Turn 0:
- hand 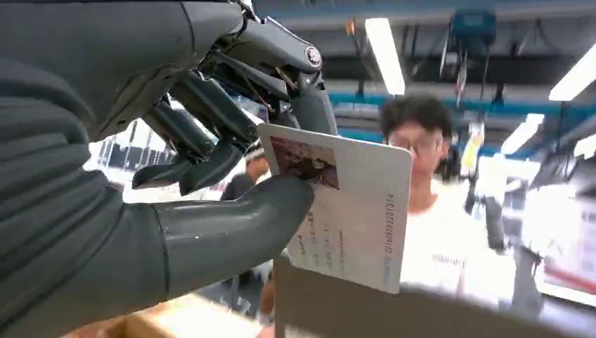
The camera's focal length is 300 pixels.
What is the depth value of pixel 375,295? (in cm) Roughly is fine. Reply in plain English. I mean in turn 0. The distance between the lens and pixel 375,295 is 22 centimeters.
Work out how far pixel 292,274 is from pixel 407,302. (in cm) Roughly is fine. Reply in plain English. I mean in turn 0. A straight line from pixel 292,274 to pixel 407,302 would be 9 centimeters long.
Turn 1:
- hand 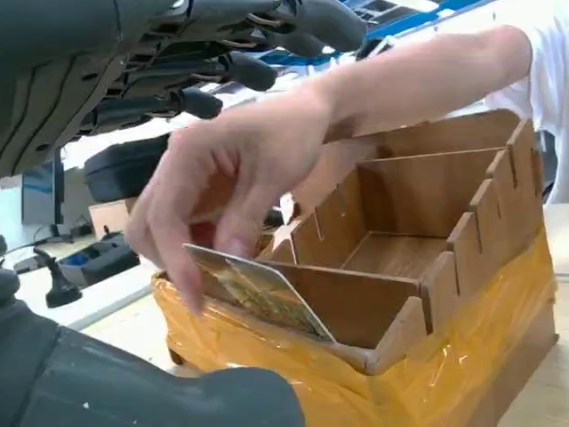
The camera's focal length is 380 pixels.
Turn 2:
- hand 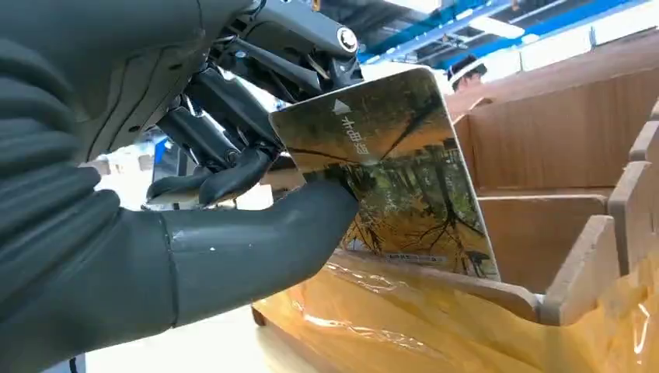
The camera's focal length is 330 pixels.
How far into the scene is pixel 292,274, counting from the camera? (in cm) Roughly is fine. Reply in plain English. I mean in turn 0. Pixel 292,274 sits 25 centimeters from the camera.
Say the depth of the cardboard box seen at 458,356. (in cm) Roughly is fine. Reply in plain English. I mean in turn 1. The depth at the cardboard box seen at 458,356 is 14 centimeters.
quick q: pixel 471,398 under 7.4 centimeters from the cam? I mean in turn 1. no
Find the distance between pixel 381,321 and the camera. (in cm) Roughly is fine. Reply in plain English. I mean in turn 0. The estimated depth of pixel 381,321 from the camera is 22 centimeters.
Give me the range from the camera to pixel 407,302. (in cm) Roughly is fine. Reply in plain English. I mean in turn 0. Looking through the camera, pixel 407,302 is about 21 centimeters away.
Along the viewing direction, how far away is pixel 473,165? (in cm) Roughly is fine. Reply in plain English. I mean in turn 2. Pixel 473,165 lies at roughly 19 centimeters from the camera.
